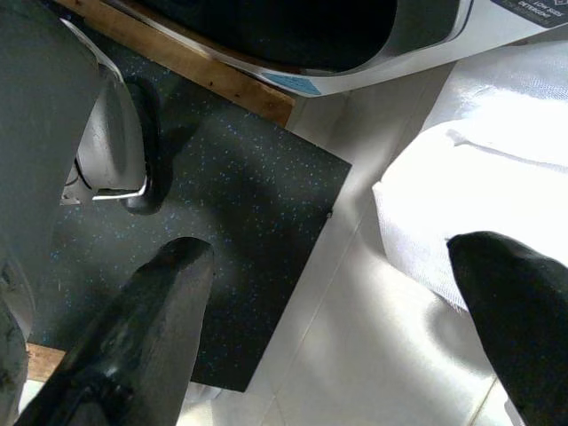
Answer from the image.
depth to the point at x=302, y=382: 20.1 inches
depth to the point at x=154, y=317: 2.4 inches
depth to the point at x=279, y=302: 26.0 inches
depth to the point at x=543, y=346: 2.6 inches
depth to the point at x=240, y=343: 25.7 inches
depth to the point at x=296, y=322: 23.9 inches
